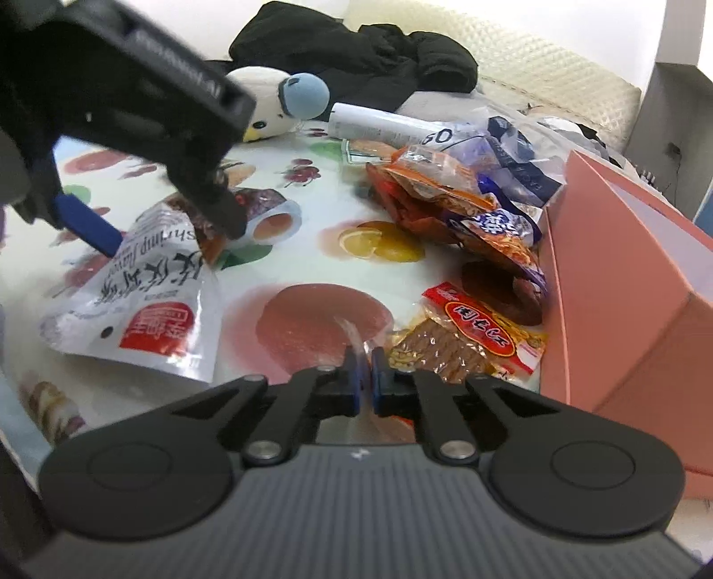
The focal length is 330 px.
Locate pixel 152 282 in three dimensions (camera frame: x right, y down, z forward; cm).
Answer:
(-10.6, 0.3, 14.4)

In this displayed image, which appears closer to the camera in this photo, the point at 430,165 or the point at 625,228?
the point at 625,228

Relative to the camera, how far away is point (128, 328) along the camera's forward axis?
0.125 metres

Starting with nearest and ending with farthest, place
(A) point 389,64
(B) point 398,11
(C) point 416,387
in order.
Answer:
1. (C) point 416,387
2. (A) point 389,64
3. (B) point 398,11

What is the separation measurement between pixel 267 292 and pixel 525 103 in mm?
1898

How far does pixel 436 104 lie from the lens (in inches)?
23.49

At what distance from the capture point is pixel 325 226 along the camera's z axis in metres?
0.290

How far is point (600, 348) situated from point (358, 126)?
1.483ft

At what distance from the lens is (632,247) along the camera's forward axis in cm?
12.9

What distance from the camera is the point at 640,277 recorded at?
114 mm

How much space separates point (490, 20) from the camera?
132.9cm

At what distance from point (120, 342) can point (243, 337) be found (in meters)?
0.071

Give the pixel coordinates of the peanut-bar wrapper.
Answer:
(473, 343)

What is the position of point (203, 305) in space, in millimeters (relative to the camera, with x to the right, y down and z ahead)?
(-71, 13, 137)

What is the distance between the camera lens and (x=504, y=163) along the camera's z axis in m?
0.322

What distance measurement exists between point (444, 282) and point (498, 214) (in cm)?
9.1

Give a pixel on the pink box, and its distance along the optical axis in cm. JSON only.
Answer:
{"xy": [633, 285], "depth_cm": 11.9}

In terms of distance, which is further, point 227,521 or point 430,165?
point 430,165

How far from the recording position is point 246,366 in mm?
161
